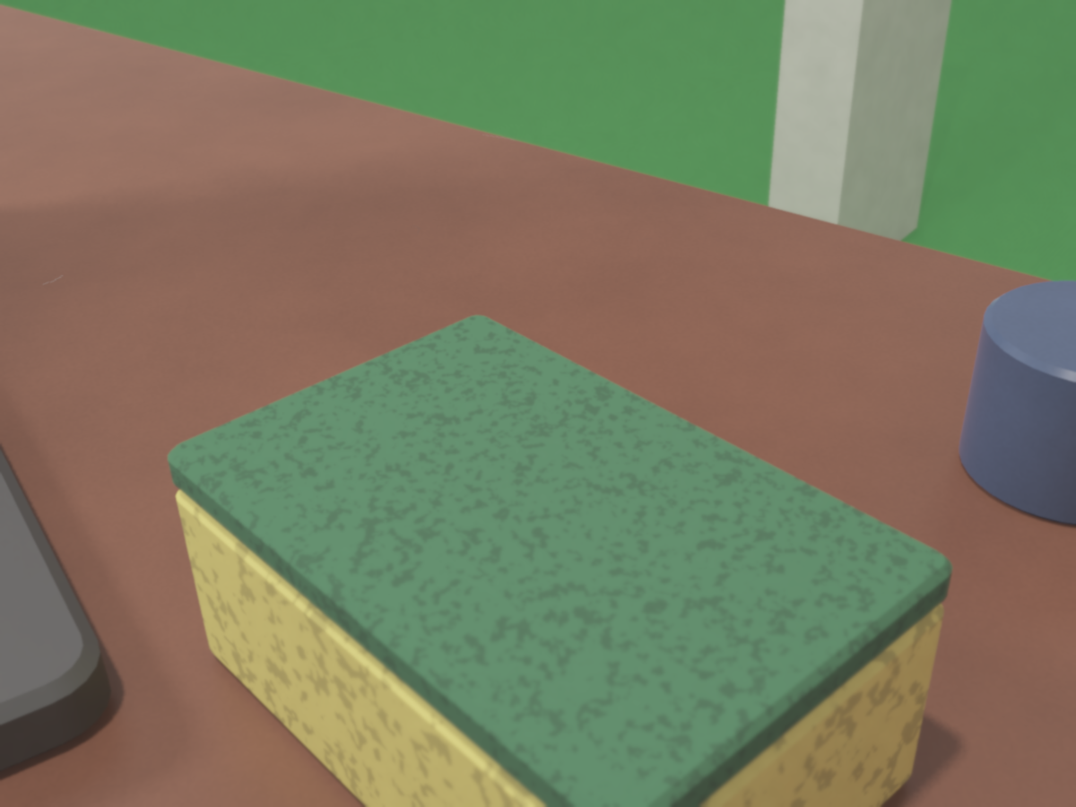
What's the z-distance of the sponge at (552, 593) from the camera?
5.8 in
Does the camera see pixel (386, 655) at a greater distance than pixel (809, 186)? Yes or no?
No
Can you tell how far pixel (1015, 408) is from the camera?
8.5 in
